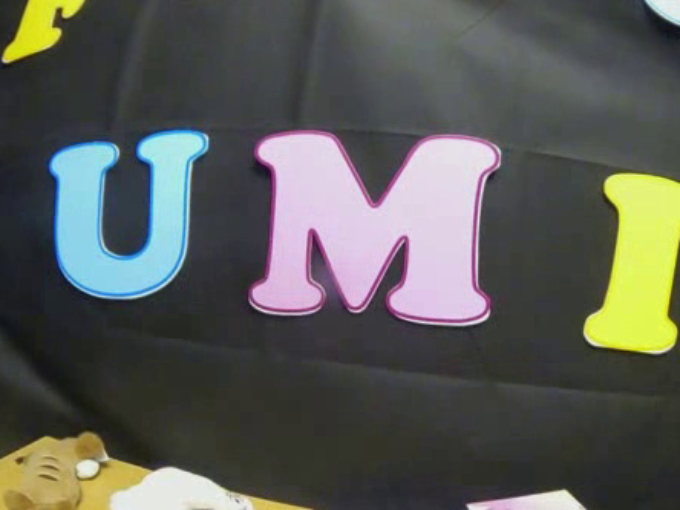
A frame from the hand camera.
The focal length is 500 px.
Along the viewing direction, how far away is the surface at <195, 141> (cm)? approx. 78.3 cm
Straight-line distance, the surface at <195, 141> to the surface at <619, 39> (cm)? approx. 70.7 cm
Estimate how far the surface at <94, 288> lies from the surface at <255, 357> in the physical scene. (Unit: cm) approx. 33.9 cm
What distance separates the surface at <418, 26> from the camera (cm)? approx. 71.4 cm
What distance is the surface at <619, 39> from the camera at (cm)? approx. 65.3 cm
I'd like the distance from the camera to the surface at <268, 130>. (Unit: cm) approx. 76.0 cm
